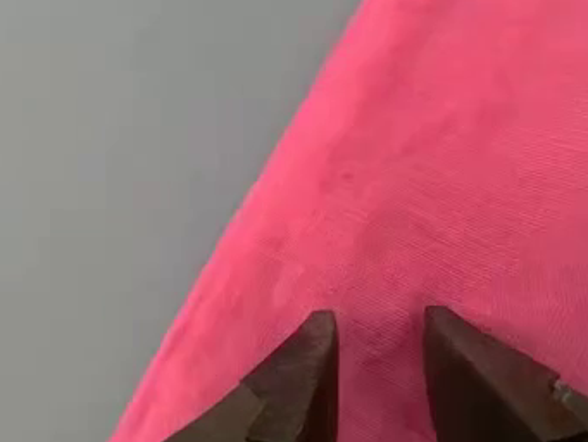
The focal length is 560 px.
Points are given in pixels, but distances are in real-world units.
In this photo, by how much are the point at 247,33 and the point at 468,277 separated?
0.09 m

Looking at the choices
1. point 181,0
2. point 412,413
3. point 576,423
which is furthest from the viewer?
point 181,0

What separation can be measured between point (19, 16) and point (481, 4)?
149 millimetres

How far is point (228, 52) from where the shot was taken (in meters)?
0.15

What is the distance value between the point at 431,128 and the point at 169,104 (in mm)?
70

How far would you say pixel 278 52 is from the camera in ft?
0.47

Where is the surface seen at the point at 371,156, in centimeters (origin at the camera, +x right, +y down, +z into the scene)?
(1.7, -1.4, 12.4)

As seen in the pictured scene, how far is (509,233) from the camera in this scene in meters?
0.11

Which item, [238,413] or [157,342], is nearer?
[238,413]

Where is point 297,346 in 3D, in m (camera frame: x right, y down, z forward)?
(0.001, 0.019, 0.086)

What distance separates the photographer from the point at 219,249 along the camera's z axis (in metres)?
0.13

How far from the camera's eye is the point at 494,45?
0.12 meters

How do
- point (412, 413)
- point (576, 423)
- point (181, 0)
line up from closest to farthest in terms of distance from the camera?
1. point (576, 423)
2. point (412, 413)
3. point (181, 0)

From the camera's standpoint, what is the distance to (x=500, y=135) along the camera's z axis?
117mm

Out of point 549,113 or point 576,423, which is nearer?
point 576,423

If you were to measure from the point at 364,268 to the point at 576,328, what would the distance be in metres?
0.04

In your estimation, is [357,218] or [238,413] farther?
[357,218]

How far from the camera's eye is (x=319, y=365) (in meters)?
0.08

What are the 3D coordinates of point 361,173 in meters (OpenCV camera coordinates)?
(0.015, -0.010, 0.124)

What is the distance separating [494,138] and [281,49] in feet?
0.19

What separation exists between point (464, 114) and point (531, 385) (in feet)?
0.22

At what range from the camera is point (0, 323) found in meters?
0.15

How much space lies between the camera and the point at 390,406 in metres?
0.11
